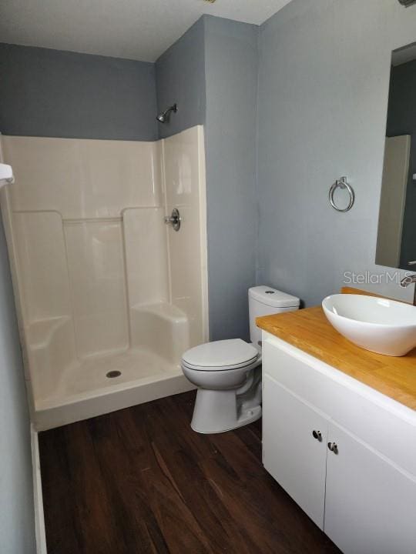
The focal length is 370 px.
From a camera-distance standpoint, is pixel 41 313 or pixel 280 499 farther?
pixel 41 313

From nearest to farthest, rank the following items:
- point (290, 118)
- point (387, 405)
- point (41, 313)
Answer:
1. point (387, 405)
2. point (290, 118)
3. point (41, 313)

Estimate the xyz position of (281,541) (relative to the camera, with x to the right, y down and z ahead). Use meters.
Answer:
(0.29, 1.06, 1.47)

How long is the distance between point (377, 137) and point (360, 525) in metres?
1.50

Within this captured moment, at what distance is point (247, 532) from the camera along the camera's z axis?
1.52 metres

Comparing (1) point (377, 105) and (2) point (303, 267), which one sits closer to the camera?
(1) point (377, 105)

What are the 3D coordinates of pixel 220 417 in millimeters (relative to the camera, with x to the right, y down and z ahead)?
(74, 819, 2150)

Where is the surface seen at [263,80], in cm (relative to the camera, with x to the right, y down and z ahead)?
(34, -123, 231)

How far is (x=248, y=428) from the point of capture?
217 centimetres

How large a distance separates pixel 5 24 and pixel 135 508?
2.69m

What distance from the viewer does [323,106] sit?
187 cm

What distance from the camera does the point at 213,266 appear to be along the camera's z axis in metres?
2.47

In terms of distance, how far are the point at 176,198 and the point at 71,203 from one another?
787mm

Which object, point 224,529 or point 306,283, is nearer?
point 224,529

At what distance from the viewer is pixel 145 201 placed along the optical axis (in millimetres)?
3010

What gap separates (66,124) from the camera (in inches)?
105

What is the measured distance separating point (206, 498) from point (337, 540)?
596 millimetres

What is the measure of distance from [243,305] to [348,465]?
149 centimetres

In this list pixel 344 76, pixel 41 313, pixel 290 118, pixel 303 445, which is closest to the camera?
pixel 303 445

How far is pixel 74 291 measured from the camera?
2.87 m

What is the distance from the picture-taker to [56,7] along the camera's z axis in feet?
6.48

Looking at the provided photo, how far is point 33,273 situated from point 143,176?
1.12 metres

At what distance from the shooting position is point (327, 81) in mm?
1834
